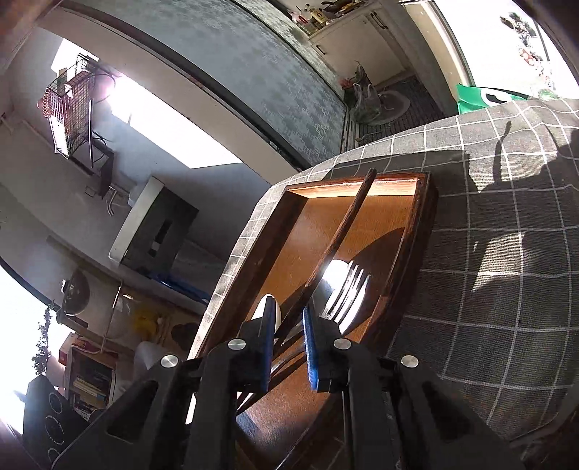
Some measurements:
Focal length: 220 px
point-to-point distance the fork at (x=349, y=289)–the spot at (x=177, y=107) = 60 centimetres
the fork at (x=349, y=289) z-depth = 14 centimetres
the spot at (x=108, y=163) distance from the spot at (x=318, y=142) = 97 centimetres
the spot at (x=177, y=107) depth value = 45 centimetres
camera-nearest of the spot at (x=108, y=163) and the spot at (x=127, y=125) = the spot at (x=127, y=125)
